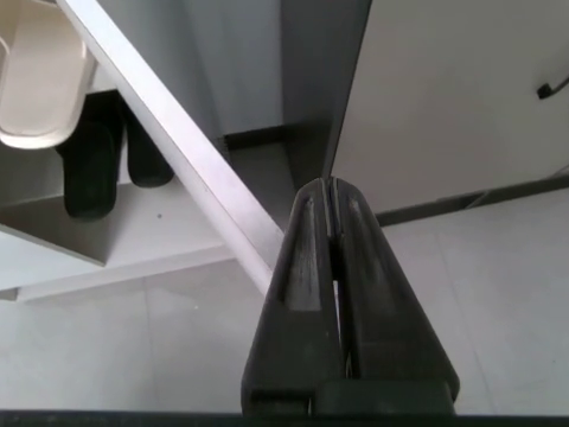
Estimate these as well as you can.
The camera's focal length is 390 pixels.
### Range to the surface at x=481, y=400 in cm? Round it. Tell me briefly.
About 97 cm.

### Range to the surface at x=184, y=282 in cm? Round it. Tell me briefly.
About 103 cm.

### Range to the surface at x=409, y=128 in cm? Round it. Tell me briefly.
About 50 cm.

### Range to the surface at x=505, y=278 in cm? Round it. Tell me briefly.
About 104 cm.

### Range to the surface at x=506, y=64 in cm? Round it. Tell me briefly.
About 41 cm.

